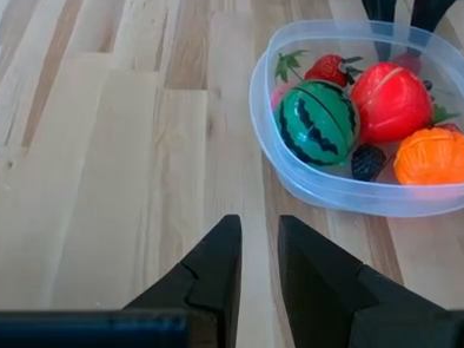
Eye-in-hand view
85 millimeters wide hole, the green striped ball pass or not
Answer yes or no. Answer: yes
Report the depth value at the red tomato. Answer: 253 millimeters
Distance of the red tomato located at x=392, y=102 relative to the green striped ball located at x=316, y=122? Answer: 59 millimeters
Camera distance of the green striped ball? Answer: 237 millimeters
